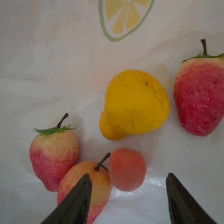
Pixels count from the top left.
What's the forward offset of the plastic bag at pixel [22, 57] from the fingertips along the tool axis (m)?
approximately 0.226m
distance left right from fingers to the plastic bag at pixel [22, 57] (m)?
left: 0.222m
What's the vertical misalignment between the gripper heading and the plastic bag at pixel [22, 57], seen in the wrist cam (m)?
up: 0.058m
